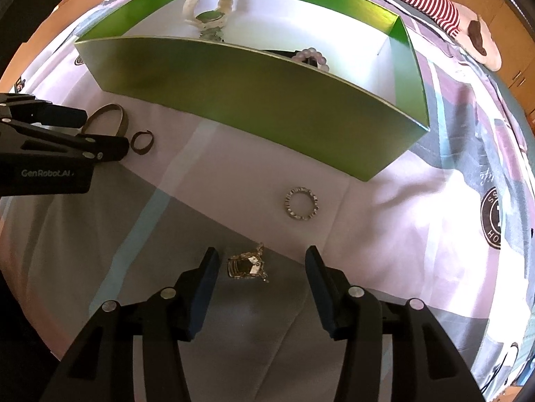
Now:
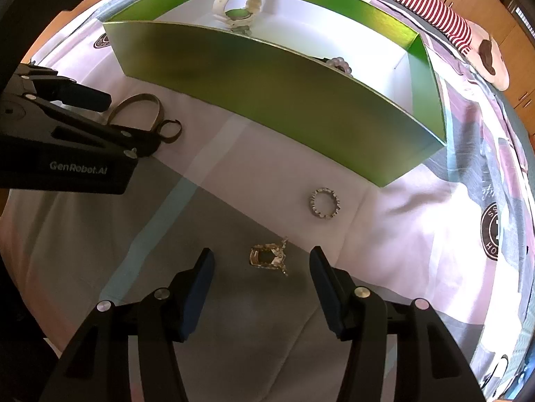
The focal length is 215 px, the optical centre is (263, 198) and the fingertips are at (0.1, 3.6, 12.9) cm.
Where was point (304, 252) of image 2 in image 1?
[283, 257]
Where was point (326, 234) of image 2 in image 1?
[305, 236]
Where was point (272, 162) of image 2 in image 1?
[243, 165]
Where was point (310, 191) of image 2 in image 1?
[284, 192]
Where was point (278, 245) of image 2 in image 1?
[254, 253]
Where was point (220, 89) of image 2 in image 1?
[190, 96]
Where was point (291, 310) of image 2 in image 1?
[272, 317]
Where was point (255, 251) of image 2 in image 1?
[232, 262]
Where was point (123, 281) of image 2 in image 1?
[109, 292]
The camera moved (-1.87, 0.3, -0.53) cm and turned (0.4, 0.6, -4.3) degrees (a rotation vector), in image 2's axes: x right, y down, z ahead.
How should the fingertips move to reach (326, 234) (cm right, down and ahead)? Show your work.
Same point in image 1: (305, 236)
Lens distortion: too large to triangulate
Depth by eye ~ 13.6 cm
Right of the camera ~ 4.2 cm
Down from the camera ~ 2.4 cm
Offset = (right, down, depth) - fingertips = (4.2, 2.4, 13.6) - (0.1, 3.6, 12.9) = (4.1, -1.2, 0.7) cm
Between the fingers? maybe
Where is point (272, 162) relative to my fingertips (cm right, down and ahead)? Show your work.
Same point in image 1: (243, 165)
Lens distortion: small
With the camera's turn undone = (243, 165) rotated by (-0.4, -0.6, 4.3) degrees = (243, 165)
Parallax in x = 243 - 272 = -29 px
Pixels from centre = 243 - 263 = -20 px
Depth = (focal length * move right - pixels from centre * move ahead) / parallax = (215 * (-1.87) - (-20) * (-0.53)) / (-29) = (-402.05 - 10.6) / (-29) = -412.65 / (-29) = 14.2 cm
Right of the camera = (x - centre x) * depth / focal length = (272 - 263) * 14.2 / 215 = 0.6 cm
Down from the camera = (y - centre y) * depth / focal length = (162 - 198) * 14.2 / 215 = -2.4 cm
Offset = (right, down, depth) - fingertips = (0.6, -2.4, 14.2) - (0.1, 3.6, 12.9) = (0.5, -6.0, 1.3) cm
Between the fingers? no
